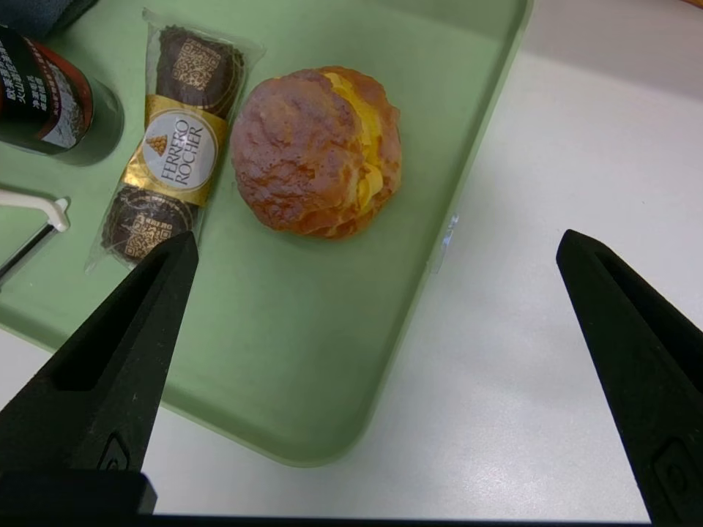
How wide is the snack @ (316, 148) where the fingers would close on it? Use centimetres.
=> It measures about 7.1 cm.
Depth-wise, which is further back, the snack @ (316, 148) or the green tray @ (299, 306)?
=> It's the green tray.
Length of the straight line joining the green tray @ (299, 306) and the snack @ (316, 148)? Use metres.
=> 0.086 m
